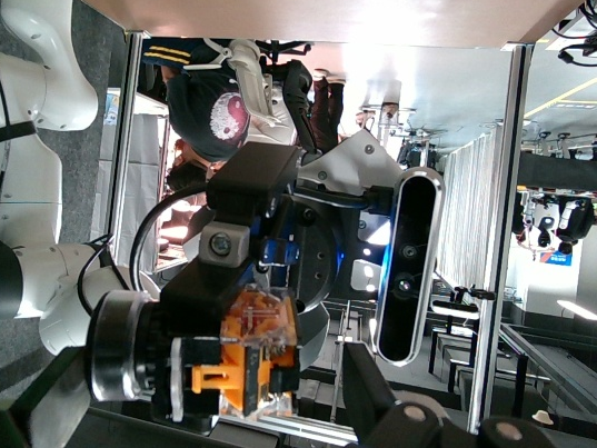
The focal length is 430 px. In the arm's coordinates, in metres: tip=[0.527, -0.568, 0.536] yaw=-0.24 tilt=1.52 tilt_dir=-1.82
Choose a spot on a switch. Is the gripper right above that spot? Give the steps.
Switch: at (247, 365)
Spot straight below the gripper: (224, 284)
Error right in the image ≈ 0.011 m
Error up in the image ≈ 0.022 m (measured in the arm's xy plane; from this camera angle, the point appears below the landing spot)
Image right, in the arm's axes = (cos(yaw), sin(yaw)) = (cos(-0.24), sin(-0.24)) = (0.971, -0.238)
Image up, in the arm's axes = (-sin(yaw), cos(yaw)) = (0.238, 0.971)
Move = error right · image right + error up · image up = 0.011 · (0.971, -0.238) + 0.022 · (0.238, 0.971) = (0.016, 0.019) m
Goal = tip + move = (0.527, -0.568) + (0.016, 0.019) = (0.543, -0.549) m
Length of the move = √(0.016² + 0.019²) = 0.025 m
Lined up (within 0.02 m)? 0.025 ≥ 0.02, so no
